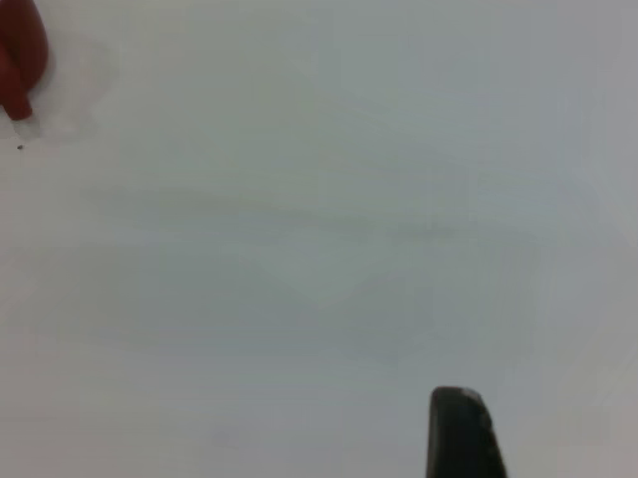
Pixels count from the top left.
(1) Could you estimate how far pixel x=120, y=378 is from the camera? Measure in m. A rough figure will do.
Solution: 0.48 metres
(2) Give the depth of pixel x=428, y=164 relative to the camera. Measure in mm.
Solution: 570 millimetres
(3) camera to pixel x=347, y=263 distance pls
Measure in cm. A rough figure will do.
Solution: 52 centimetres
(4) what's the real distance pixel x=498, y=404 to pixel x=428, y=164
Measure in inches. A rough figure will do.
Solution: 7 inches
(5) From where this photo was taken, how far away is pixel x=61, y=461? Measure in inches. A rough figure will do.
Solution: 18 inches
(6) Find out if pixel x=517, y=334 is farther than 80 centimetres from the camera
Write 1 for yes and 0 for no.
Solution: 0
